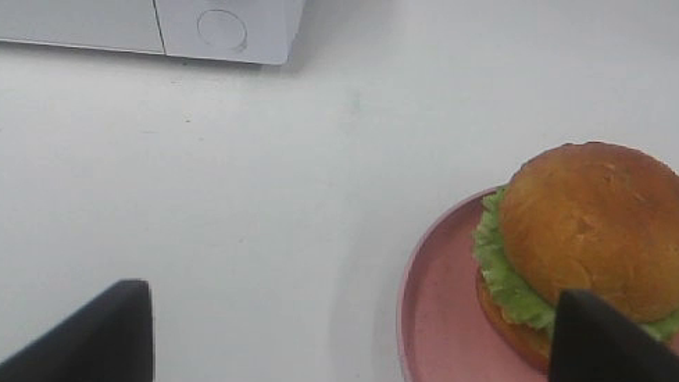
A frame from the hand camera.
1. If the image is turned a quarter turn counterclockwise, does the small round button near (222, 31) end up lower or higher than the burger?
lower
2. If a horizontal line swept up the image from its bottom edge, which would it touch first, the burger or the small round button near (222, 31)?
the burger
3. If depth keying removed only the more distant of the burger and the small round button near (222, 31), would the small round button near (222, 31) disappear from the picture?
yes
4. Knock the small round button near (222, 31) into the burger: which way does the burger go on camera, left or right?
right
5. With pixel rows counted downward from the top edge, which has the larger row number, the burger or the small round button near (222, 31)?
the burger
